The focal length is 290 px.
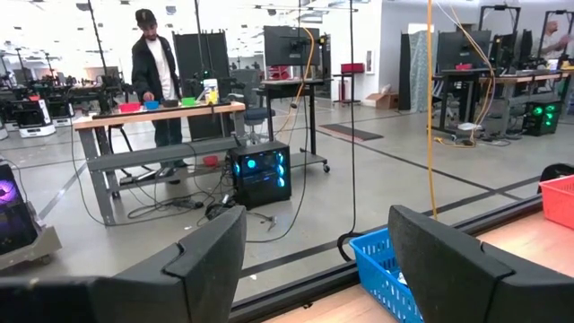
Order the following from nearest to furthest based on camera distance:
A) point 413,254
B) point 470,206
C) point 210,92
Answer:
point 413,254 < point 470,206 < point 210,92

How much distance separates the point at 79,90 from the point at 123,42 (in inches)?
32.47

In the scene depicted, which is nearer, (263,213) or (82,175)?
(263,213)

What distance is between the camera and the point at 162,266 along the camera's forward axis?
0.204ft

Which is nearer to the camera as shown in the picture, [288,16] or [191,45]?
[191,45]

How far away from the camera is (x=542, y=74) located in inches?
114.49

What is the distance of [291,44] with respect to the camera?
7.189 feet

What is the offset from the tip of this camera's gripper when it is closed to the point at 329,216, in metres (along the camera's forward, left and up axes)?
(1.697, -0.241, -0.306)

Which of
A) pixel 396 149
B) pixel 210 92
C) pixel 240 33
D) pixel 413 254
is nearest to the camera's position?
pixel 413 254

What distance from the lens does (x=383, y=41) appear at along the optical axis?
14.385ft

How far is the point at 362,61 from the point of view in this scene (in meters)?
4.680

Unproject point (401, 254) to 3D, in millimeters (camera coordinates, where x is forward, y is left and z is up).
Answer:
(97, -38, -30)

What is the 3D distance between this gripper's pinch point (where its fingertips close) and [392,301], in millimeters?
220

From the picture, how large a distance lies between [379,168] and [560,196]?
208.1 centimetres

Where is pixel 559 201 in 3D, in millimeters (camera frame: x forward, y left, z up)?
(430, -405, -56)

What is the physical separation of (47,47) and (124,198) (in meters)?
2.690

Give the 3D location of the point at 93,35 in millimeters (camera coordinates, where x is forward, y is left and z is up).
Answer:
(3548, 2416, 1592)

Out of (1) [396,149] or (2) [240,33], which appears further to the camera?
(2) [240,33]

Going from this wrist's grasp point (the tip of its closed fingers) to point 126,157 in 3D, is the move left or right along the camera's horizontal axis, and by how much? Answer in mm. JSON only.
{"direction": "left", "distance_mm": 912}

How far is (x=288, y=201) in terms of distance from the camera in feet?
6.696

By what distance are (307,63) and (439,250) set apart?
2311 millimetres

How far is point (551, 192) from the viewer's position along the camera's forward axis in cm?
43.8

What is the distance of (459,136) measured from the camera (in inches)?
123.54

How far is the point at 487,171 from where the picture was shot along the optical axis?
7.574 ft

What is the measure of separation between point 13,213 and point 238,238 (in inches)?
74.46

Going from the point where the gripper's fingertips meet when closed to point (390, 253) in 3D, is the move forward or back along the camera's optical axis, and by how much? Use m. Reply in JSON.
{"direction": "forward", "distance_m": 0.239}

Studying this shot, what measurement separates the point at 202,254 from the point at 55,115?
435.4cm
